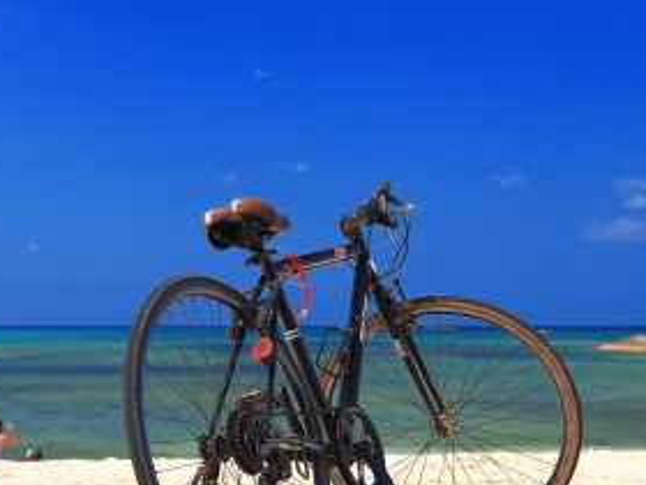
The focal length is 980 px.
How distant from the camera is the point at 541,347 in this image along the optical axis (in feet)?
17.1

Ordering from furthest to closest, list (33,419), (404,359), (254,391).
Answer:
(33,419) > (404,359) > (254,391)

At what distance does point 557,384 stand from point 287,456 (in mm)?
1898

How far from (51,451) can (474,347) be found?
9.40 meters

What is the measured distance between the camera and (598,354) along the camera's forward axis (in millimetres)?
58021

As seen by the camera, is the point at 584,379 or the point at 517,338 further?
the point at 584,379

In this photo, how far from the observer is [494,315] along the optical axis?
17.1ft

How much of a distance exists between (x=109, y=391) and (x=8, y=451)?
1374 cm

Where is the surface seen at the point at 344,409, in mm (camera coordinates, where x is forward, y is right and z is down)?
(4392, 94, 752)

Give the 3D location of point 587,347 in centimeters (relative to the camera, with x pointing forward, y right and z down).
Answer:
(7271, 1860, 763)

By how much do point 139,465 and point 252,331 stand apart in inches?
39.2

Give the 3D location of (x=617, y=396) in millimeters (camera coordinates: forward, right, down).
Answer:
(25340, 7217, 3861)

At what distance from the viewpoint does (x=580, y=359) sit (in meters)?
51.4

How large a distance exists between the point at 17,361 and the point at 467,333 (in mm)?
43395

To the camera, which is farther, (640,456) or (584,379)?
(584,379)

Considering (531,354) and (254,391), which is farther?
(531,354)

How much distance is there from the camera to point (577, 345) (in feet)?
262

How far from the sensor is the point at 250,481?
7483mm

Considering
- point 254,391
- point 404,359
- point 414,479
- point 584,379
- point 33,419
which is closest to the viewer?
point 254,391

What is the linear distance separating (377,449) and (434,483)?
3142mm

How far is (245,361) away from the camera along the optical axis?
12.7ft

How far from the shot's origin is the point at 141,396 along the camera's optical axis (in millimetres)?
3214

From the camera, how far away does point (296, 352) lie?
414cm
